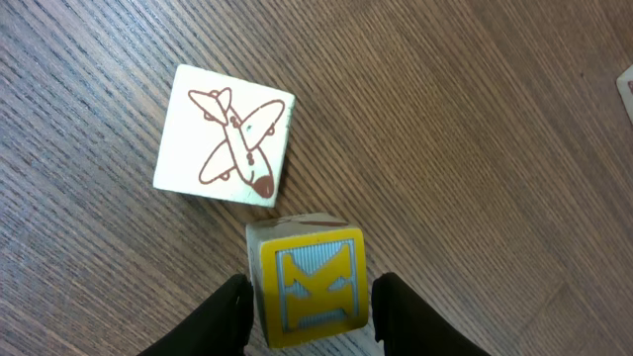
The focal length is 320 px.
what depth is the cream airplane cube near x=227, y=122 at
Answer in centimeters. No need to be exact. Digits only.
8

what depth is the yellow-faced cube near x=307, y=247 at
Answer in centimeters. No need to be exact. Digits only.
8

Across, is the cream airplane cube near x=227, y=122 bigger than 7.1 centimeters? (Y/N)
N

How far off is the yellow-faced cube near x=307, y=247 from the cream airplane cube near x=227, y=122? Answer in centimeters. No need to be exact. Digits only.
4

